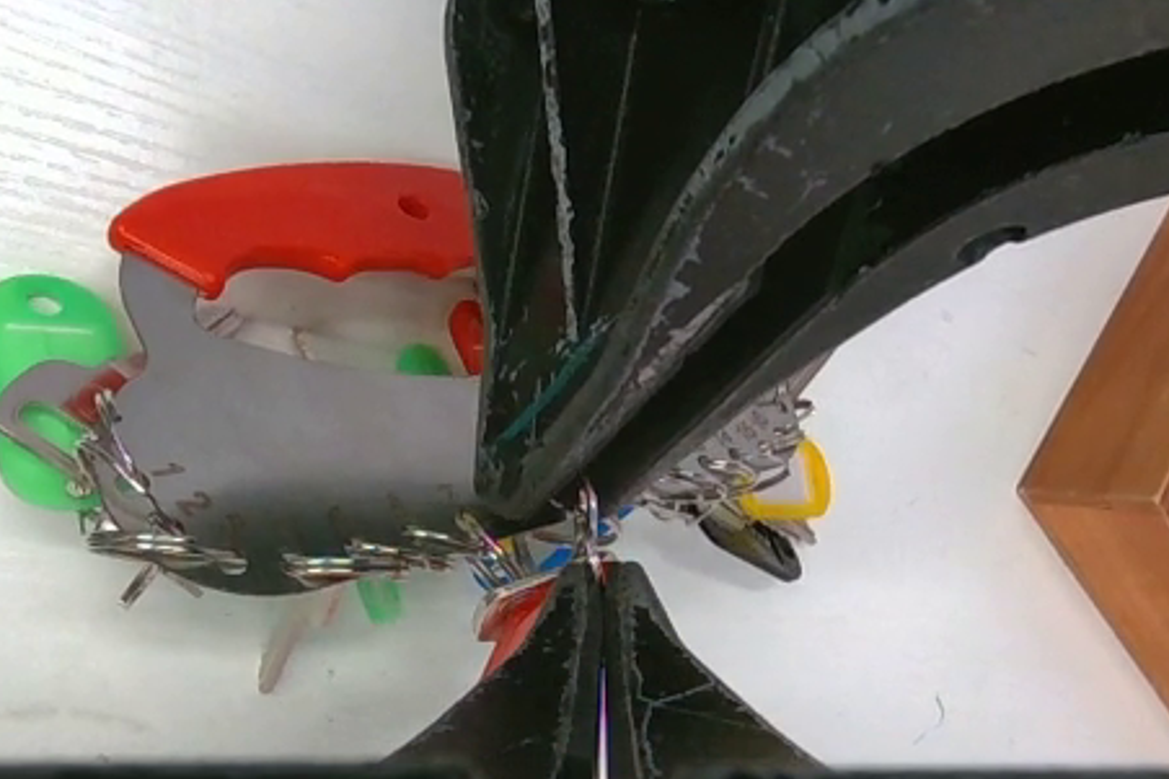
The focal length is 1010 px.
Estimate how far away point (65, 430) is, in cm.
16.3
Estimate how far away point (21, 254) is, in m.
0.179
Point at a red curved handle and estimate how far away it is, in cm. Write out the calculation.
Pixel: (334, 218)
Opposite edges: (285, 167), (294, 268)
Size in the image = sqrt((294 - 285)**2 + (268 - 167)**2) = 101 px
Actual size ~ 1.8 cm
Depth = focal length * actual size / size in the image = 1010 * 1.8 / 101 = 18.0 cm
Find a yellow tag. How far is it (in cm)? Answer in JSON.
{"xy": [810, 474], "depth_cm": 27.7}
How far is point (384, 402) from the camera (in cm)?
14.8
